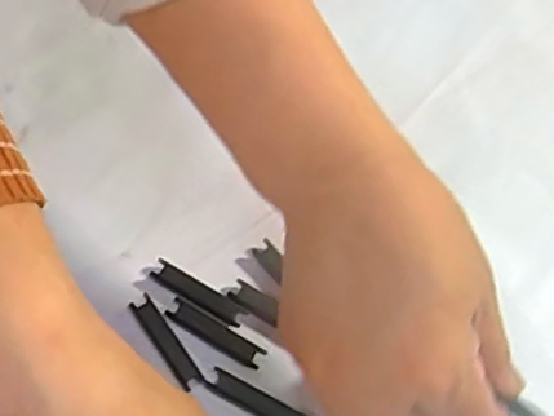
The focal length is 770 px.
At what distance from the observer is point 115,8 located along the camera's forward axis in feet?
0.830

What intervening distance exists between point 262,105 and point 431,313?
0.278ft

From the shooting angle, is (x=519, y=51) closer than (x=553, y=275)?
No

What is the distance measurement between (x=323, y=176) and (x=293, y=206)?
0.017 m

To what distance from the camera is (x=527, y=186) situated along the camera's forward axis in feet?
1.223

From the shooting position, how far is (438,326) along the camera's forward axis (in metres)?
0.240

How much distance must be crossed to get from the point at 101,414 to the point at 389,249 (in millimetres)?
101

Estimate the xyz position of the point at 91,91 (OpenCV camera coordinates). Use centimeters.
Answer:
(-9.7, -6.1, 39.7)

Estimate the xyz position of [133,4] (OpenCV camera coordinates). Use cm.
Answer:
(-4.6, -6.5, 24.6)

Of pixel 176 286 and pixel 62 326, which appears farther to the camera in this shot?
pixel 176 286

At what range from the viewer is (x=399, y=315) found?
0.243 m

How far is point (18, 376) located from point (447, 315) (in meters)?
0.130

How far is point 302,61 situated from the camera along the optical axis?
0.242 meters

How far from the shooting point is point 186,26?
0.241m

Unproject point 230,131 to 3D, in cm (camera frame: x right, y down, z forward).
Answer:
(-1.6, -2.6, 26.2)

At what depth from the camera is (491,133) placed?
387 mm

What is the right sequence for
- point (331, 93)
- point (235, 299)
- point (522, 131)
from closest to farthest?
point (331, 93) < point (235, 299) < point (522, 131)

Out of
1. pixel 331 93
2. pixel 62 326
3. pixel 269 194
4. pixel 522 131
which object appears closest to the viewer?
pixel 62 326

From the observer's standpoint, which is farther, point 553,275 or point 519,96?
point 519,96

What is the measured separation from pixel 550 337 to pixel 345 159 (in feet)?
0.497

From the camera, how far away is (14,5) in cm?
41.4

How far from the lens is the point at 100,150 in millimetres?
383

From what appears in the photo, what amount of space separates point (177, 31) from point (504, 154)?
0.199 meters
